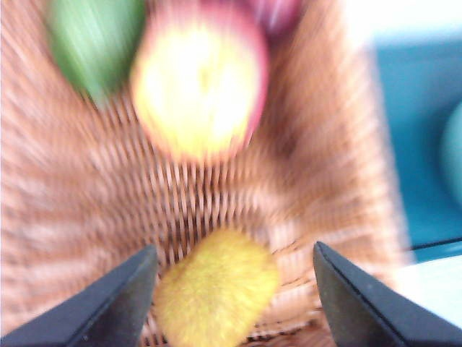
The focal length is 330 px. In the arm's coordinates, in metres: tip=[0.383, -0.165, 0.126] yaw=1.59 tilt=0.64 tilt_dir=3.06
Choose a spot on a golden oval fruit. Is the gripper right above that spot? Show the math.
Golden oval fruit: pixel (217, 290)
Spot straight below the gripper: (232, 256)
Gap right in the picture ≈ -0.007 m
Gap up in the picture ≈ -0.016 m
Picture right, in the arm's axes = (cos(yaw), sin(yaw)) = (cos(1.59), sin(1.59)) = (-0.019, 1.000)
Picture up, in the arm's axes = (-sin(yaw), cos(yaw)) = (-1.000, -0.019)
Move = gap right · picture right + gap up · picture up = -0.007 · (-0.019, 1.000) + (-0.016) · (-1.000, -0.019) = (0.016, -0.007) m
New position = tip + move = (0.383, -0.165) + (0.016, -0.007) = (0.399, -0.172) m
Distance to move = √(0.016² + (-0.007)²) = 0.017 m
Lined up (within 0.02 m)? 0.017 < 0.02, so yes
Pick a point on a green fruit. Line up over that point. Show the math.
Green fruit: pixel (94, 40)
Spot straight below the gripper: (232, 256)
Gap right in the picture ≈ -0.075 m
Gap up in the picture ≈ 0.113 m
Picture right, in the arm's axes = (cos(yaw), sin(yaw)) = (cos(1.59), sin(1.59)) = (-0.019, 1.000)
Picture up, in the arm's axes = (-sin(yaw), cos(yaw)) = (-1.000, -0.019)
Move = gap right · picture right + gap up · picture up = -0.075 · (-0.019, 1.000) + 0.113 · (-1.000, -0.019) = (-0.112, -0.077) m
New position = tip + move = (0.383, -0.165) + (-0.112, -0.077) = (0.271, -0.242) m
Distance to move = √((-0.112)² + (-0.077)²) = 0.136 m
Lined up to begin with (within 0.02 m)? 0.136 ≥ 0.02, so no
